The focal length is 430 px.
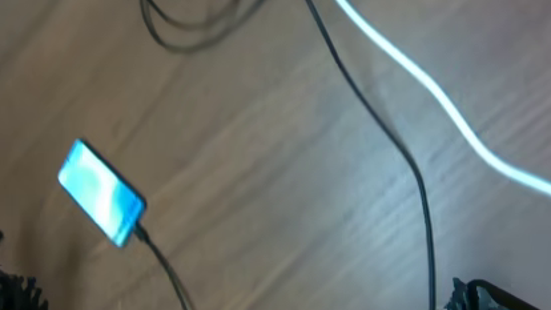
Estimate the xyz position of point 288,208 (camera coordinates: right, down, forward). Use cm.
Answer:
(1.3, 5.8, 47.8)

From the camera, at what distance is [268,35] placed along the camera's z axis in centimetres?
50.2

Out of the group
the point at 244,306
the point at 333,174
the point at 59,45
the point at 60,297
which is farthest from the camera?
the point at 59,45

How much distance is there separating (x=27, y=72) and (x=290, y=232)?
0.52m

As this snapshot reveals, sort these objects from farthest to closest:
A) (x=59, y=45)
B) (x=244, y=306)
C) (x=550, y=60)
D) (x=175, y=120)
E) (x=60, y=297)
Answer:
(x=59, y=45)
(x=60, y=297)
(x=175, y=120)
(x=244, y=306)
(x=550, y=60)

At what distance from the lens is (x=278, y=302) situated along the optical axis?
476 millimetres

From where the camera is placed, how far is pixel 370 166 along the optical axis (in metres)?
0.44

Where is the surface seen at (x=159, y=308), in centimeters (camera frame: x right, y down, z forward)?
(-14.7, 19.3, 54.1)

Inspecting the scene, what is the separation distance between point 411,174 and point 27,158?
58.0cm

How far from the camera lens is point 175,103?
1.810ft

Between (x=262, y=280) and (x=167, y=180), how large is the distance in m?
0.18

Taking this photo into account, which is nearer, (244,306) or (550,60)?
(550,60)

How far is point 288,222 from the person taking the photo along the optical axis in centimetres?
47.7

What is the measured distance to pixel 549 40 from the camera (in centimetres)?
38.6

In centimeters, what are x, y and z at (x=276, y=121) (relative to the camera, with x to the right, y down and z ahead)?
(0.0, -3.8, 49.1)

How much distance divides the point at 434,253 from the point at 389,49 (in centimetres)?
20.3

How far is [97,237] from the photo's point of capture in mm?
591

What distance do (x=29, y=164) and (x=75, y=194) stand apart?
4.96 inches

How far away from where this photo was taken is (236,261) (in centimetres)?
50.0

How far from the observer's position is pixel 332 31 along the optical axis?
18.48 inches

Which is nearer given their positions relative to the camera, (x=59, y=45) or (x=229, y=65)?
(x=229, y=65)

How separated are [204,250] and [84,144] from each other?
0.806 ft

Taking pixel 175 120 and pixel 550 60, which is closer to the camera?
pixel 550 60
